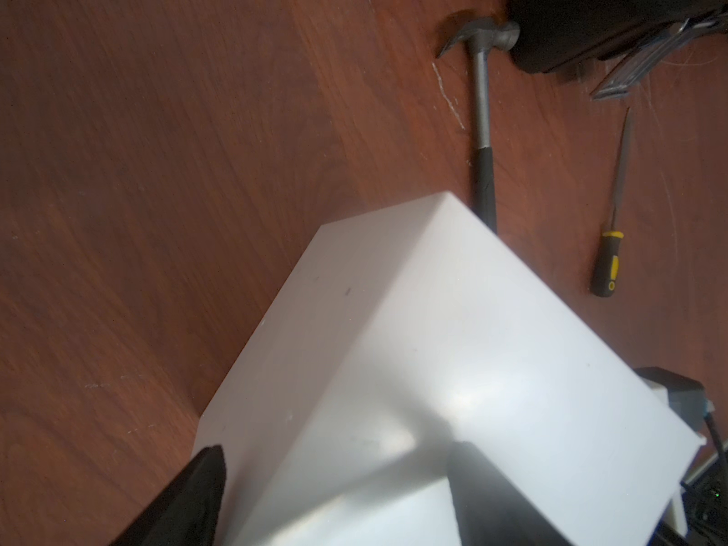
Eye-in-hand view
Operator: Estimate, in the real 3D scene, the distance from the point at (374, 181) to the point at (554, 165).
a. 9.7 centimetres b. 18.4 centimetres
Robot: b
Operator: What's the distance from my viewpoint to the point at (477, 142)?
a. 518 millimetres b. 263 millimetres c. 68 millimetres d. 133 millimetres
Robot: b
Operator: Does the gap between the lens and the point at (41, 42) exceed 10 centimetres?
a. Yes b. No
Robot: a
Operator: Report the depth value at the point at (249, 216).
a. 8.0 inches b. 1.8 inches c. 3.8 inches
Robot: a
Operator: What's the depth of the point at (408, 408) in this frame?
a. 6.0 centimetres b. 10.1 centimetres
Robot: b
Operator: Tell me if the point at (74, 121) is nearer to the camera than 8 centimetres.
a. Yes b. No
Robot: b
